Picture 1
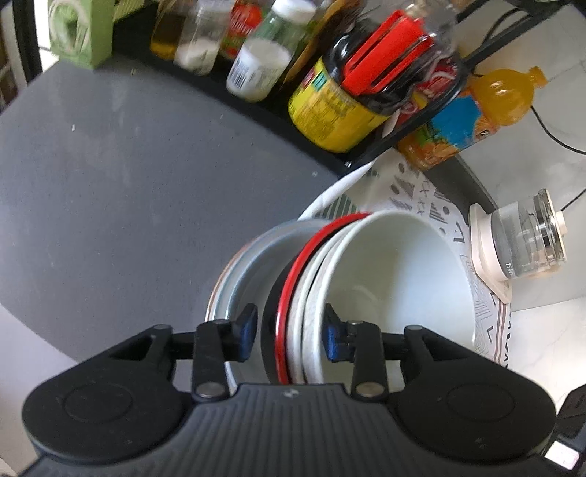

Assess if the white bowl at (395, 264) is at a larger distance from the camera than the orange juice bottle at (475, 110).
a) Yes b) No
b
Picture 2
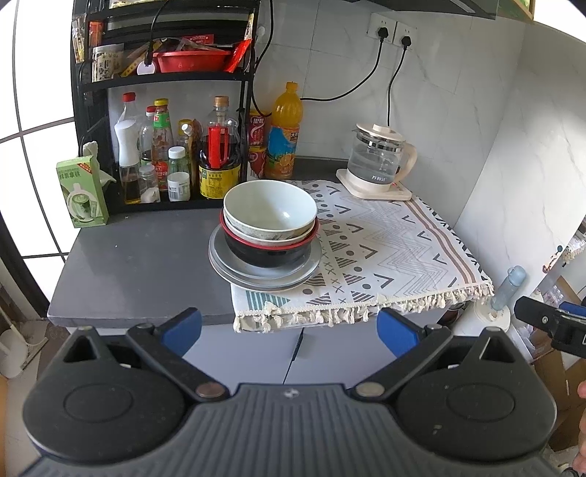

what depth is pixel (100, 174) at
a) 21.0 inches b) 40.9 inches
a
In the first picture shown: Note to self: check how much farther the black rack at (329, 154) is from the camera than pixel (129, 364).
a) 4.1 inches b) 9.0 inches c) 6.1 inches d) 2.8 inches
b
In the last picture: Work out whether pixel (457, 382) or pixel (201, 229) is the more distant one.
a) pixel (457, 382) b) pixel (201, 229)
b
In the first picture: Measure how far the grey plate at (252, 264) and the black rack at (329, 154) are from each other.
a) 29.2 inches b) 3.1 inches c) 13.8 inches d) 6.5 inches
d
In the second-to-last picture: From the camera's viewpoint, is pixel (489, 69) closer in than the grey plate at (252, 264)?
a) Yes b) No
b
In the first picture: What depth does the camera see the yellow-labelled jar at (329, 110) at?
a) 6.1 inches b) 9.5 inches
b
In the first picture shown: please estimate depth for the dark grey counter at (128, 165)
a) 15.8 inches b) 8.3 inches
b
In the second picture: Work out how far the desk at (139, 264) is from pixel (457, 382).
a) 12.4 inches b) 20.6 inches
b
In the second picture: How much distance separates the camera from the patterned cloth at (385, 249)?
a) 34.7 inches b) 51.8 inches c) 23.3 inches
c
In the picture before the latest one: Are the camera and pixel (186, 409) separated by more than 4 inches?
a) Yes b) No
b
